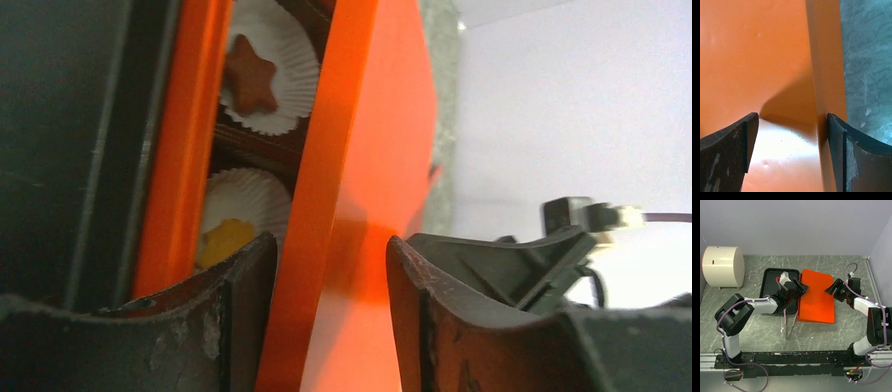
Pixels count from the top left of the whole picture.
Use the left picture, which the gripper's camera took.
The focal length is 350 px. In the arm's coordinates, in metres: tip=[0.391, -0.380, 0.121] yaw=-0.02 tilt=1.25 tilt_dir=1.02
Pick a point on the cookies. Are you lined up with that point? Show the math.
Cookies: at (223, 240)
Where the gripper would land if lowered straight down: (331, 239)
Gap right in the image ≈ 0.012 m (measured parallel to the ground, though from here the point appears left of the landing spot)
Gap up in the image ≈ -0.004 m
Image right, in the arm's axes = (cos(yaw), sin(yaw)) = (cos(-0.02), sin(-0.02)) = (1.000, -0.020)
Image up, in the arm's axes = (-sin(yaw), cos(yaw)) = (0.020, 1.000)
Move = gap right · image right + gap up · image up = 0.012 · (1.000, -0.020) + (-0.004) · (0.020, 1.000) = (0.012, -0.004) m
New position = tip + move = (0.391, -0.380) + (0.012, -0.004) = (0.403, -0.384) m
Length of the move = √(0.012² + (-0.004)²) = 0.013 m
Lined up (within 0.02 m)? 0.013 < 0.02, so yes
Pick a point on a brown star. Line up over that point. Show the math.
Brown star: at (249, 80)
Where the gripper would land if lowered straight down: (331, 239)
Gap right in the image ≈ 0.022 m (measured parallel to the ground, though from here the point appears left of the landing spot)
Gap up in the image ≈ 0.095 m
Image right, in the arm's axes = (cos(yaw), sin(yaw)) = (cos(-0.02), sin(-0.02)) = (1.000, -0.020)
Image up, in the arm's axes = (-sin(yaw), cos(yaw)) = (0.020, 1.000)
Move = gap right · image right + gap up · image up = 0.022 · (1.000, -0.020) + 0.095 · (0.020, 1.000) = (0.024, 0.095) m
New position = tip + move = (0.391, -0.380) + (0.024, 0.095) = (0.415, -0.285) m
Length of the move = √(0.024² + 0.095²) = 0.098 m
Lined up before the move (within 0.02 m)? 0.098 ≥ 0.02, so no
